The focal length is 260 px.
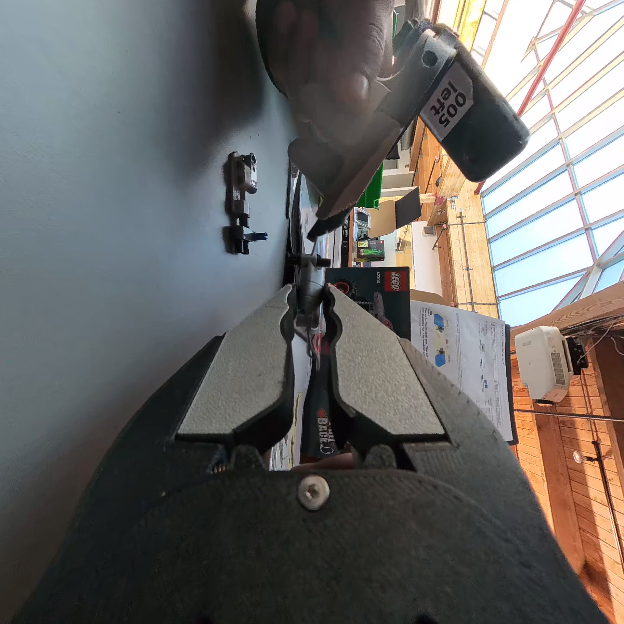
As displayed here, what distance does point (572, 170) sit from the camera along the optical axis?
4685 mm

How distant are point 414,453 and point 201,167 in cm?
14.7

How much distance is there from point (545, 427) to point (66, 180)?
5.11 meters

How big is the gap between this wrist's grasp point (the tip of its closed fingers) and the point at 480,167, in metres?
0.18

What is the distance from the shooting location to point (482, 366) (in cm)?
58.4

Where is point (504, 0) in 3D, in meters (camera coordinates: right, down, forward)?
(2.878, -4.659, 3.920)

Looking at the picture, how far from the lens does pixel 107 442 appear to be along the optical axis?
83 millimetres

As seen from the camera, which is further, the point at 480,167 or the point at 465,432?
the point at 480,167

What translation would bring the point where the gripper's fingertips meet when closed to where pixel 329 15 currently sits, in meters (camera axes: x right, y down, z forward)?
(0.010, -0.160, 0.001)

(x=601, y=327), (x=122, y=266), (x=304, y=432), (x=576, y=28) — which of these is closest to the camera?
(x=122, y=266)

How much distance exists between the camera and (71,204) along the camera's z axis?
0.238ft

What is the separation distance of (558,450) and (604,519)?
75.9cm

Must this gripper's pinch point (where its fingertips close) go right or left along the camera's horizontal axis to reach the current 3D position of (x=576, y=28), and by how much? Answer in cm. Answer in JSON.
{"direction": "right", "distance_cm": 439.2}

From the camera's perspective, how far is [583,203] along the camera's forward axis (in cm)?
449.8

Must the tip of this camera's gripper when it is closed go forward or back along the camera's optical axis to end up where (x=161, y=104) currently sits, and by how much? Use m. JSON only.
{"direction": "back", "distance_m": 0.049}

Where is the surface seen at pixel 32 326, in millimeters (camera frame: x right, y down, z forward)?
(-69, 4, 64)

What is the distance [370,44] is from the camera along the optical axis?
0.481 feet

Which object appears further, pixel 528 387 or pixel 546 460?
pixel 546 460

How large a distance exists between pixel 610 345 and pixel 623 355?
0.405ft

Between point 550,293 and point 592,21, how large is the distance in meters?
4.34

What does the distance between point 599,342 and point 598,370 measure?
282mm

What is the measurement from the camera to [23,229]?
0.06 metres

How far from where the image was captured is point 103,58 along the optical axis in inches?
3.17

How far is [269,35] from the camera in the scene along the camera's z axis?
17.1 centimetres

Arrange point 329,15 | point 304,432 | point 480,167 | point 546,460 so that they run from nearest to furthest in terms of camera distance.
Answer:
point 329,15
point 480,167
point 304,432
point 546,460

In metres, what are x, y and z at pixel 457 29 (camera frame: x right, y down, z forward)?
(2.626, -5.120, 4.738)

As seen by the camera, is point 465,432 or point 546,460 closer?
point 465,432
